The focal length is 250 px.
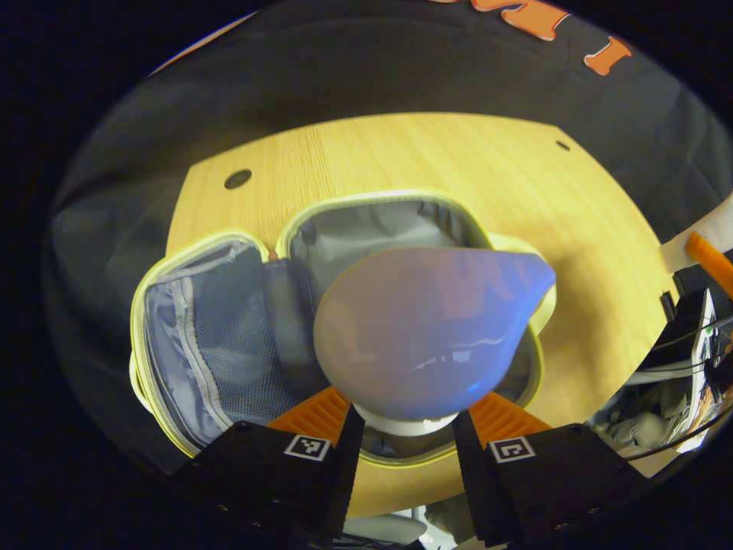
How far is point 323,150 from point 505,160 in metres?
0.19

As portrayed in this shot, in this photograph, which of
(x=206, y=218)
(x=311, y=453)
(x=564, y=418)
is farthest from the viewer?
(x=206, y=218)

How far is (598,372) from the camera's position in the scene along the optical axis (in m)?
0.12

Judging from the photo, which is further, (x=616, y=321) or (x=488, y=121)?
(x=488, y=121)

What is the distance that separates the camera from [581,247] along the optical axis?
0.17 m

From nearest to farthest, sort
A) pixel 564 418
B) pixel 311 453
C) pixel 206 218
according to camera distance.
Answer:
pixel 311 453
pixel 564 418
pixel 206 218

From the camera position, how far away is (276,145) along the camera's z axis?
0.688ft

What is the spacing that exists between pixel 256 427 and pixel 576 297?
0.791 ft

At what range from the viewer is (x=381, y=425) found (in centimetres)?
9.6

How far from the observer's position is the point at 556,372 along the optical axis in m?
0.13

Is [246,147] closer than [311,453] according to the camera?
No

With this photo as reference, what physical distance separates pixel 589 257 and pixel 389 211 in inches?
8.09

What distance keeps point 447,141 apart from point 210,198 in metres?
0.25

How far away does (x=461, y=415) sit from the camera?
0.09m

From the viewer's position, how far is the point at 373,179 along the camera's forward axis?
7.52 inches

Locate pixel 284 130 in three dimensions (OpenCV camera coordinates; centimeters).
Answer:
(-9.7, -17.5, 21.2)

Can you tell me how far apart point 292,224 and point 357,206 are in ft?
0.13

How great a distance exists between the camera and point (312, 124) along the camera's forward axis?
22.2 centimetres

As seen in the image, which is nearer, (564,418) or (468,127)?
(564,418)

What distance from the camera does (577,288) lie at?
0.15 metres

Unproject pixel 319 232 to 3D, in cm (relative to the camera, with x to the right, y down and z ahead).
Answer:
(-2.9, -2.9, 14.4)

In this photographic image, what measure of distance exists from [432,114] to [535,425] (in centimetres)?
34.7

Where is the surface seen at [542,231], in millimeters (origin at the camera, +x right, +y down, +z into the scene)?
(155, -47, 174)
